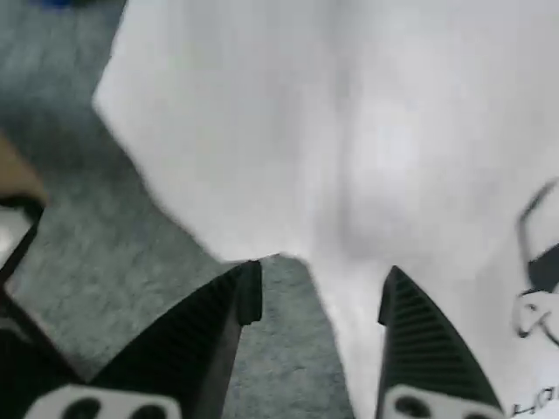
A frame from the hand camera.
Operator: From this vantage point, how far off is pixel (409, 246)? Reply in plain English.
Robot: Somewhere near 183 millimetres.
Operator: Estimate the distance between the camera and pixel (342, 337). Reply in plain English.
Robot: Estimated at 212 millimetres.
Operator: What is the depth value of pixel (313, 108)? Reply in plain English.
Robot: That's 154 millimetres.
